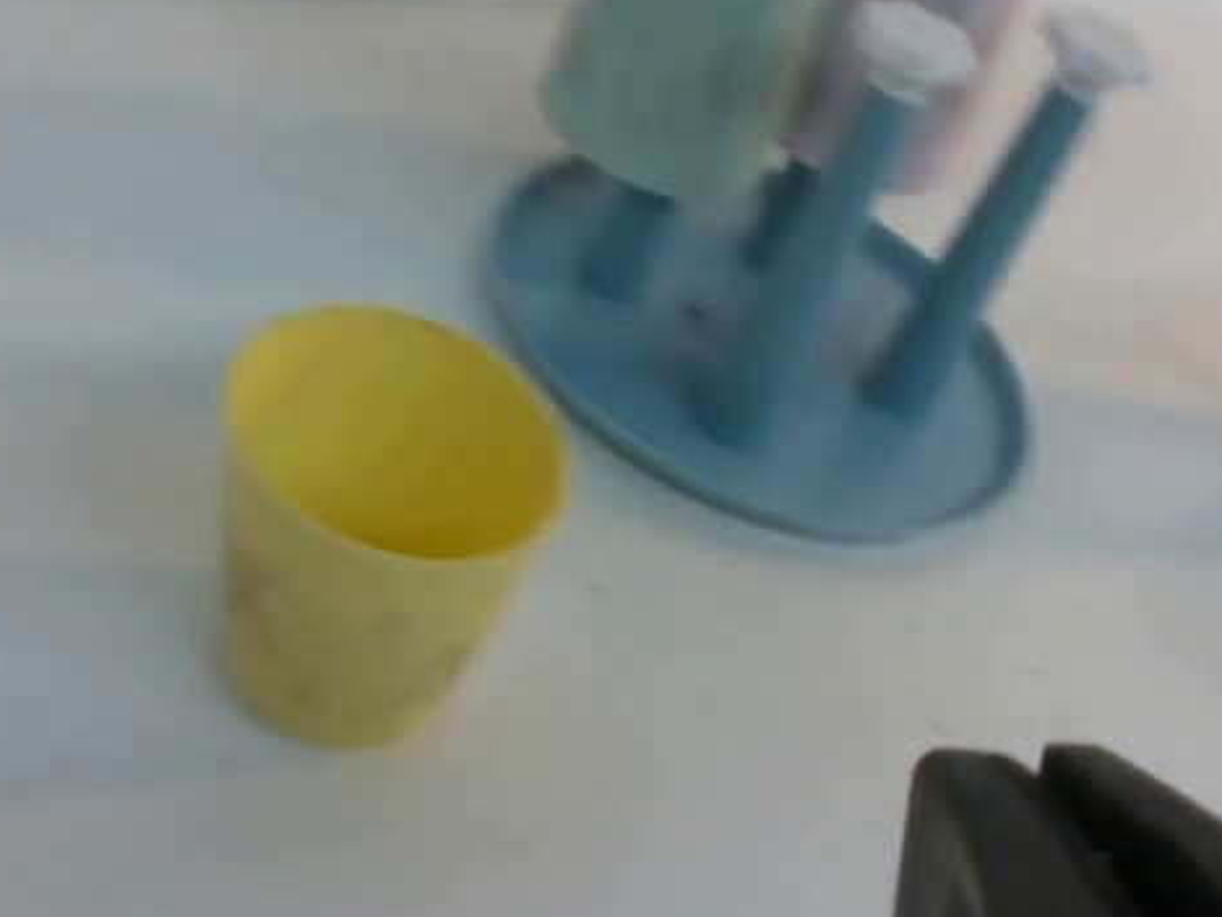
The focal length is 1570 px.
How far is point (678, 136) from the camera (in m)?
0.494
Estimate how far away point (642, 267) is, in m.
0.531
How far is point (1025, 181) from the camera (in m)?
0.491
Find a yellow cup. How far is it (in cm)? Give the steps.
Pixel: (392, 451)
Edge pixels: (390, 739), (397, 312)
Size in pixels = √((397 - 390)² + (739 - 312)²) = 427 px
True size ≈ 10.3 cm
Distance = focal length × true size / size in pixels = 1570 × 10.3 / 427 = 37.9 cm
